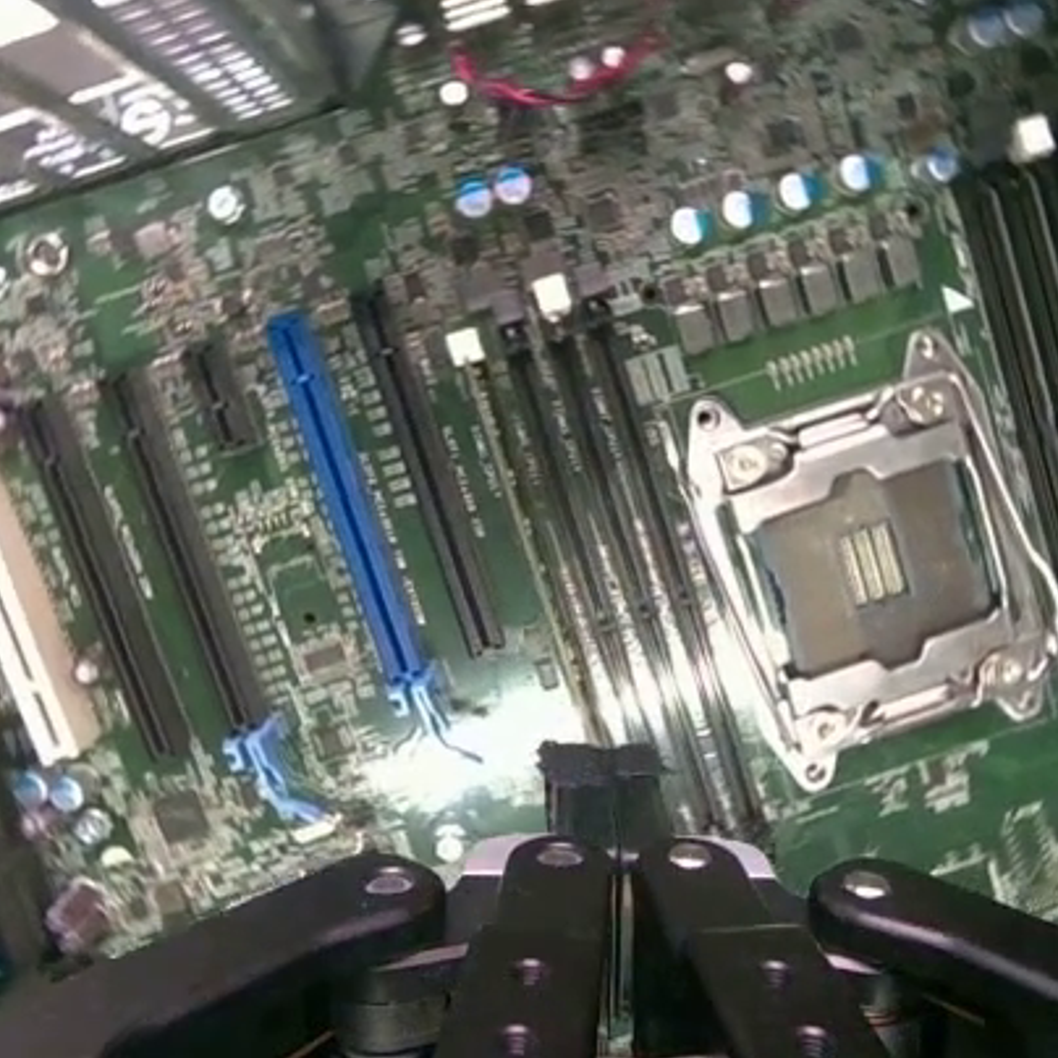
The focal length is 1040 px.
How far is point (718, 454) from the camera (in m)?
0.248
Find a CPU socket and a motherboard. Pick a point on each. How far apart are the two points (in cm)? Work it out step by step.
CPU socket: pixel (889, 587), depth ≈ 25.5 cm
Motherboard: pixel (718, 415), depth ≈ 25.0 cm
Offset in the image plane ≈ 6.1 cm
Depth offset = 25.5 - 25.0 = 0.5 cm
Straight-line distance = sqrt(offset in the image plane^2 + depth offset^2) = sqrt(6.1^2 + 0.5^2) = 6.1 cm
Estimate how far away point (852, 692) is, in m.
0.256
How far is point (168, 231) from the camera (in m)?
0.241
